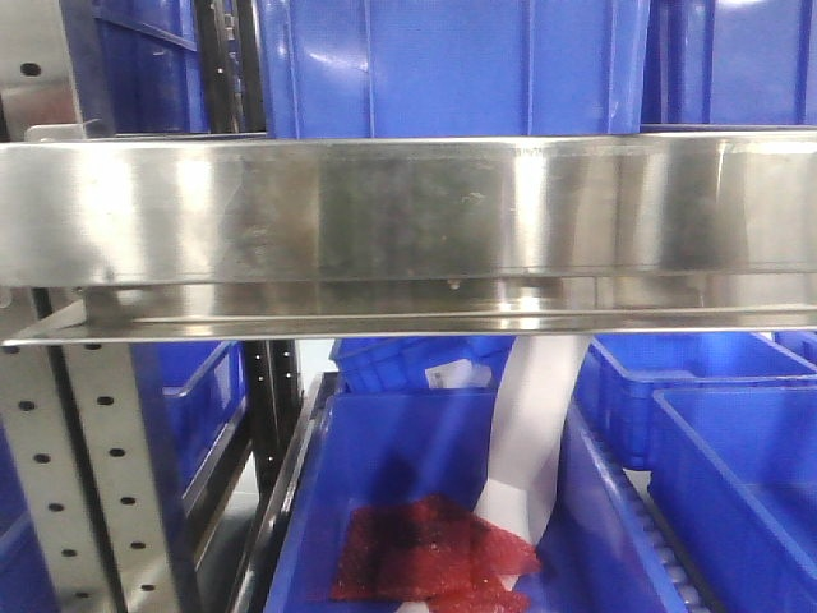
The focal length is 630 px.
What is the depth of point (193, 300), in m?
0.344
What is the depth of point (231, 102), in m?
1.031
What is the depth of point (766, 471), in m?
0.970
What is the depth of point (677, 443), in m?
0.873
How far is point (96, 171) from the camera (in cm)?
29.9
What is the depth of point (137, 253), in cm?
30.8
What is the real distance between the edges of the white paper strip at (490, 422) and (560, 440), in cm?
10.4
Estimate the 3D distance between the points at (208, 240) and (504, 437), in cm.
68.0
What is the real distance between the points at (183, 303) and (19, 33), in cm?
21.2
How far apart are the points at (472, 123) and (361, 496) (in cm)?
62.2
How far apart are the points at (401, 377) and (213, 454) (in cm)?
38.5
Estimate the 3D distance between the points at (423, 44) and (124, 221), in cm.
33.0
